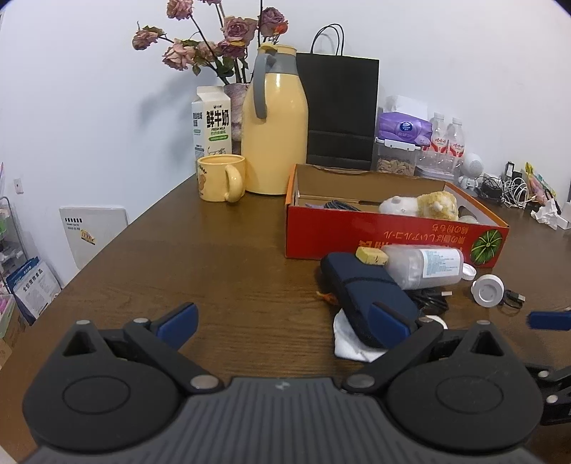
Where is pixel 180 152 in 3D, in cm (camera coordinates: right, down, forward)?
(-32.8, -27.2, 76.7)

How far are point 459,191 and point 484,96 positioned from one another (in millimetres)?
506

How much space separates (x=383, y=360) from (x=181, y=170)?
84.9 cm

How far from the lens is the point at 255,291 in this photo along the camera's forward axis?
276mm

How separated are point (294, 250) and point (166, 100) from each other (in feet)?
2.257

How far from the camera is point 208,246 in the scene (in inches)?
14.06

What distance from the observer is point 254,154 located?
1.672ft

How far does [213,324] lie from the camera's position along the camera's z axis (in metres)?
0.231

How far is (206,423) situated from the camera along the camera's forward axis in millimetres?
44

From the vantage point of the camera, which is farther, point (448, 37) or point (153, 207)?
point (448, 37)

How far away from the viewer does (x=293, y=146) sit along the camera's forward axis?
0.510 metres

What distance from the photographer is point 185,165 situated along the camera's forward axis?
78.6 cm

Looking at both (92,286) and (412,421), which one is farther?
(92,286)

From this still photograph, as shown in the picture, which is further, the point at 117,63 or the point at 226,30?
the point at 117,63

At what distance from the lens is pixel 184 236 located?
377mm

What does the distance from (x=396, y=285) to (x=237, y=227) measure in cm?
25.8

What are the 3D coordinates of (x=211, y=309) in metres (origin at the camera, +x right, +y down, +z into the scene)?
(-0.071, 0.070, 0.248)

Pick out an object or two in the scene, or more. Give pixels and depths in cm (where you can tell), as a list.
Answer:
- white round lid (487, 290): 23.8 cm
- clear plastic bottle (425, 267)
- white cloth (352, 344): 20.1 cm
- black paper bag (338, 107): 58.1 cm
- yellow mug (220, 177): 47.5 cm
- tall yellow thermos jug (274, 125): 47.5 cm
